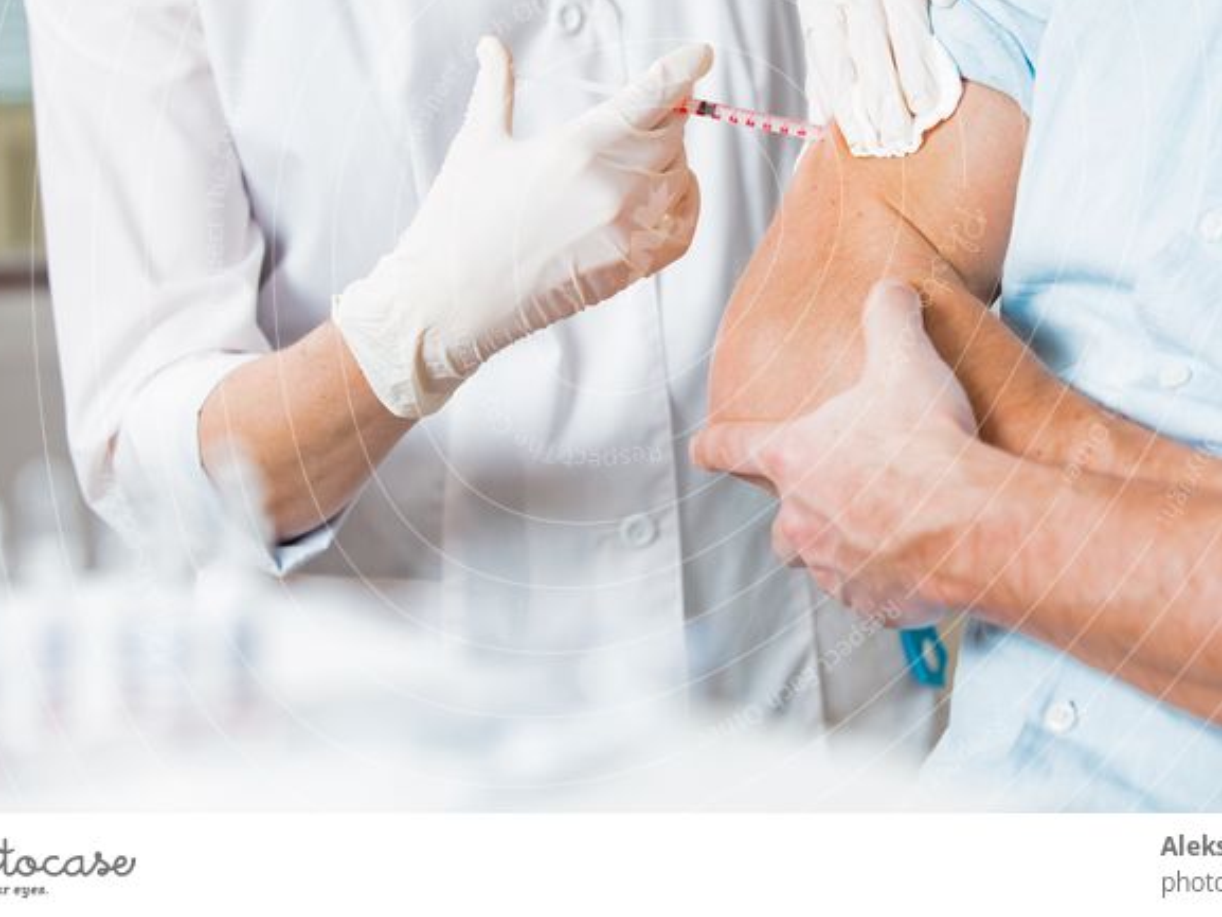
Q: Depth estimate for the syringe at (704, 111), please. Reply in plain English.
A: The syringe at (704, 111) is at a depth of 117.9 centimetres.
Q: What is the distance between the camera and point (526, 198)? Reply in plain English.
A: The z-distance from the camera to point (526, 198) is 115.4 centimetres.
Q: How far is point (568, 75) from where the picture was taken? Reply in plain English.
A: Seen from the camera, point (568, 75) lies at a depth of 119.0 centimetres.
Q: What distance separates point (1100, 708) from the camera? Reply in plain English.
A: Point (1100, 708) has a depth from the camera of 113.5 centimetres.
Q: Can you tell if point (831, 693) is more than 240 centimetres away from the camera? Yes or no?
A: no
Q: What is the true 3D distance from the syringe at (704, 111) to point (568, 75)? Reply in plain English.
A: The vector from the syringe at (704, 111) to point (568, 75) has a length of 5.6 centimetres.
